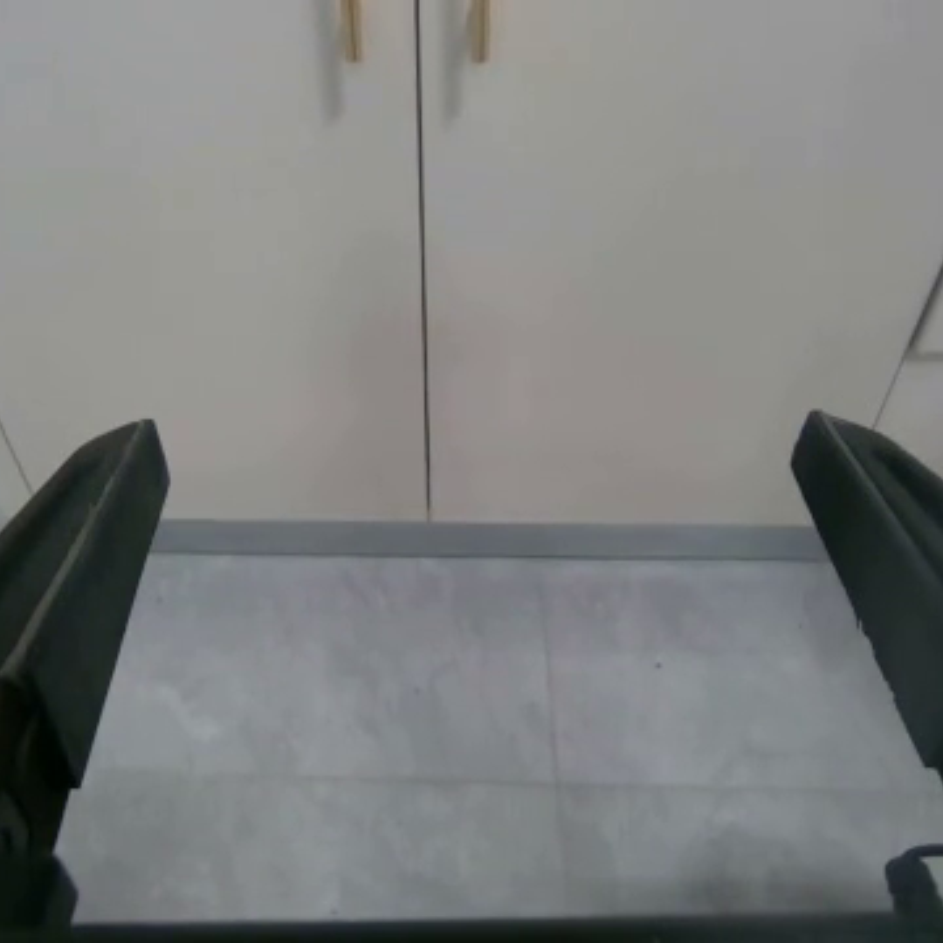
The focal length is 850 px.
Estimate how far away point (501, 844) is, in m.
0.762
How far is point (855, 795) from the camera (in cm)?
78.5
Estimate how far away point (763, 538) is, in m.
0.970
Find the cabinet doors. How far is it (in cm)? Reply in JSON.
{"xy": [687, 237], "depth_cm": 66.6}
